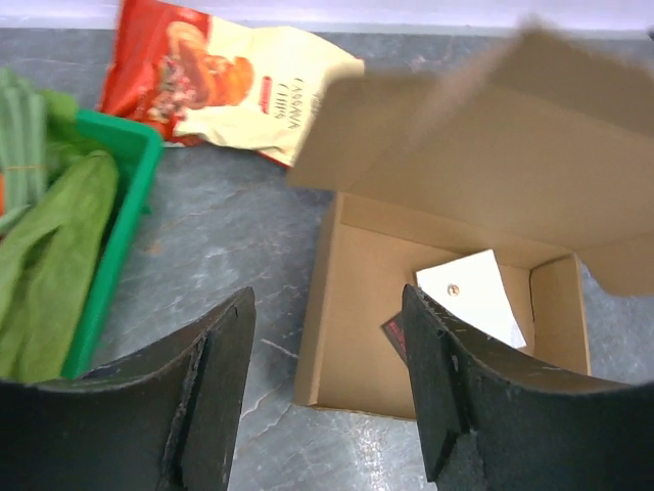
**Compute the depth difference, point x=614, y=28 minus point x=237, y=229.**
The depth offset of point x=614, y=28 relative to point x=237, y=229 is 26.8cm.

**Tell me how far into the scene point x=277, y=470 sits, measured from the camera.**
From the lens, point x=277, y=470 is about 33.9cm away.

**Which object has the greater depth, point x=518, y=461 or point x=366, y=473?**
Seen from the camera, of point x=518, y=461 and point x=366, y=473 the further one is point x=366, y=473.

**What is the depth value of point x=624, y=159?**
Relative to the camera, point x=624, y=159 sits at a depth of 24.4cm.

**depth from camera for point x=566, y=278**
Measured from the camera, point x=566, y=278 is 40.9cm away.

